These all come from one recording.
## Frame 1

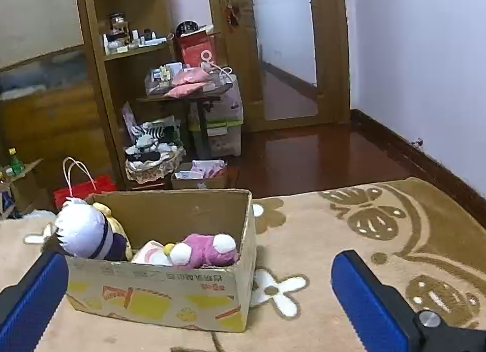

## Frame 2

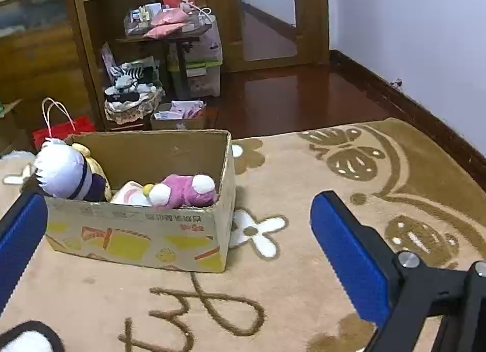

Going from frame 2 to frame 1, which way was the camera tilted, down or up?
up
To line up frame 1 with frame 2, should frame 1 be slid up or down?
up
